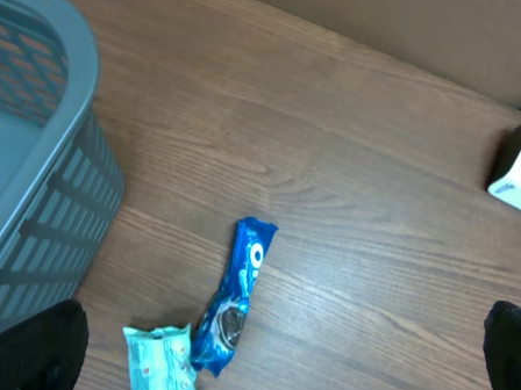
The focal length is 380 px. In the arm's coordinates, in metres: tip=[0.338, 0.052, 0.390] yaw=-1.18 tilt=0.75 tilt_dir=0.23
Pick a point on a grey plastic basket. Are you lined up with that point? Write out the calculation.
Grey plastic basket: at (16, 182)
Spot straight below the gripper: (234, 303)
Gap right in the image: about -0.134 m
Gap up in the image: about 0.068 m
Image right, in the arm's axes = (cos(yaw), sin(yaw)) = (cos(-1.18), sin(-1.18)) = (0.381, -0.925)
Image up, in the arm's axes = (-sin(yaw), cos(yaw)) = (0.925, 0.381)
Move = gap right * image right + gap up * image up = -0.134 * (0.381, -0.925) + 0.068 * (0.925, 0.381) = (0.012, 0.150) m
New position = tip + move = (0.338, 0.052) + (0.012, 0.150) = (0.350, 0.202) m
Length of the move = sqrt(0.012^2 + 0.150^2) = 0.150 m
Lined up (within 0.02 m)? 0.150 >= 0.02, so no
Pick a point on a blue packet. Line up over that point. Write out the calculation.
Blue packet: at (221, 327)
Spot straight below the gripper: (234, 303)
Gap right in the image: about -0.014 m
Gap up in the image: about -0.027 m
Image right, in the arm's axes = (cos(yaw), sin(yaw)) = (cos(-1.18), sin(-1.18)) = (0.381, -0.925)
Image up, in the arm's axes = (-sin(yaw), cos(yaw)) = (0.925, 0.381)
Move = gap right * image right + gap up * image up = -0.014 * (0.381, -0.925) + (-0.027) * (0.925, 0.381) = (-0.030, 0.003) m
New position = tip + move = (0.338, 0.052) + (-0.030, 0.003) = (0.308, 0.055) m
Length of the move = sqrt((-0.030)^2 + 0.003^2) = 0.030 m
Lined up before moving (within 0.02 m)? 0.030 >= 0.02, so no
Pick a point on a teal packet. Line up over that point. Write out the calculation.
Teal packet: at (158, 348)
Spot straight below the gripper: (234, 303)
Gap right in the image: about -0.081 m
Gap up in the image: about -0.048 m
Image right, in the arm's axes = (cos(yaw), sin(yaw)) = (cos(-1.18), sin(-1.18)) = (0.381, -0.925)
Image up, in the arm's axes = (-sin(yaw), cos(yaw)) = (0.925, 0.381)
Move = gap right * image right + gap up * image up = -0.081 * (0.381, -0.925) + (-0.048) * (0.925, 0.381) = (-0.075, 0.057) m
New position = tip + move = (0.338, 0.052) + (-0.075, 0.057) = (0.263, 0.109) m
Length of the move = sqrt((-0.075)^2 + 0.057^2) = 0.094 m
Lined up before moving (within 0.02 m)? 0.094 >= 0.02, so no
